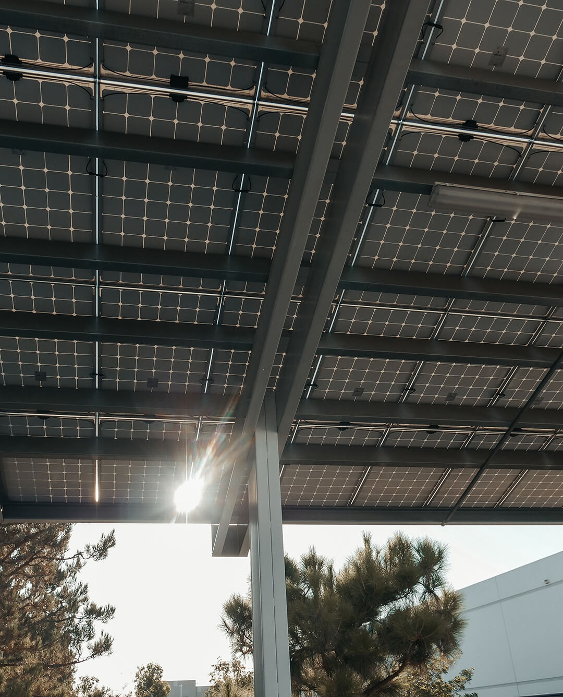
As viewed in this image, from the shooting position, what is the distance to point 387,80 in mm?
8078

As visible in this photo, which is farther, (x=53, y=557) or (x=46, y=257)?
(x=53, y=557)

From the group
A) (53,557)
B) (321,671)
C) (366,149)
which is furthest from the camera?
(53,557)

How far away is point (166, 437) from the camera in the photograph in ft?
47.7

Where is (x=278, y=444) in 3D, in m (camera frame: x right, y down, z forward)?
(-0.07, 1.92, 12.82)

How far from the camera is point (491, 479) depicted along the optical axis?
17.2 m

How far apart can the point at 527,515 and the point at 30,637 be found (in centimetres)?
1937

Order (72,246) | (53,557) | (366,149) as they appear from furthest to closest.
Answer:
(53,557) > (72,246) > (366,149)

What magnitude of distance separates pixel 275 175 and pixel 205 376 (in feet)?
16.5

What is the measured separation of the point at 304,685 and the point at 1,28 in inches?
613

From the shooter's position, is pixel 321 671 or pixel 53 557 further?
pixel 53 557

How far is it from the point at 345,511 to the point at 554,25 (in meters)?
12.4

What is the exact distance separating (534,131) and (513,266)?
2.66 metres

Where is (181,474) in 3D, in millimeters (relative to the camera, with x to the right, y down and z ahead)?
(-2398, 3008, 15266)

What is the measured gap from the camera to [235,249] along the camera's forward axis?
1094 cm

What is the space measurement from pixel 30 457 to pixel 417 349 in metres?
9.09

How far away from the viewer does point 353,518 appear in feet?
56.4

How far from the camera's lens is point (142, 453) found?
566 inches

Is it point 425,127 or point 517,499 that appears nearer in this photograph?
point 425,127

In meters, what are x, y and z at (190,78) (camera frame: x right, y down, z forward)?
(-1.27, -3.74, 8.85)

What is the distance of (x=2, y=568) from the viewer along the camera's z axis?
2552 cm

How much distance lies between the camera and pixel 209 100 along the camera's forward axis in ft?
29.6

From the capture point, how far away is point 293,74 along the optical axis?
8883 mm
